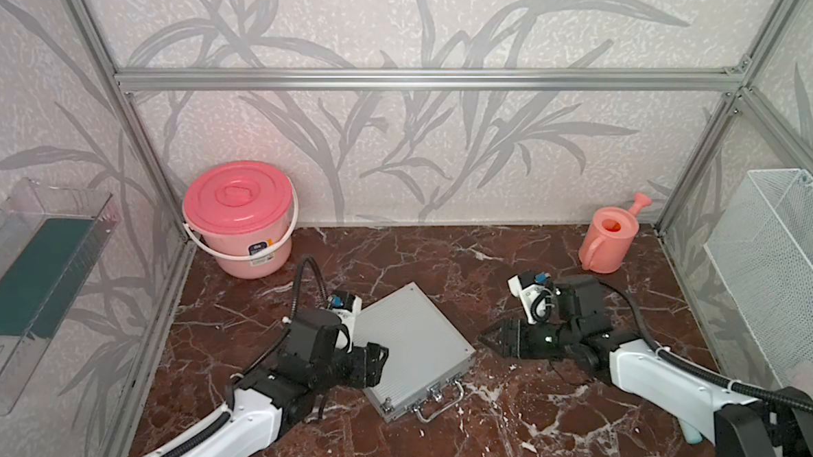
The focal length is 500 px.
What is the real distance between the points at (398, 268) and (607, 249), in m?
0.456
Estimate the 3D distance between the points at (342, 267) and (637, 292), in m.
0.658
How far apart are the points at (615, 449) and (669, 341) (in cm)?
28.2
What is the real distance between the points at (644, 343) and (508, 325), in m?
0.216
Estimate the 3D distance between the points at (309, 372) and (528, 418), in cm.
46.3
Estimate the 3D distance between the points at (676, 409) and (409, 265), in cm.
69.0
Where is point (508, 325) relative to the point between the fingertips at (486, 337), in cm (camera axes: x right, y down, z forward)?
2.3, -3.0, -8.4
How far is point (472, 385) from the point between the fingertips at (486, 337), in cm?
12.5
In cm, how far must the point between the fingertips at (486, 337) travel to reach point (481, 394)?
13.0
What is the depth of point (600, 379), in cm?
68.2
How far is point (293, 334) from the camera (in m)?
0.664
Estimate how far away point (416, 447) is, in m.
0.893
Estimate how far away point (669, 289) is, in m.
1.117
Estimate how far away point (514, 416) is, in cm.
92.6
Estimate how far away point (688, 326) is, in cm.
105.6
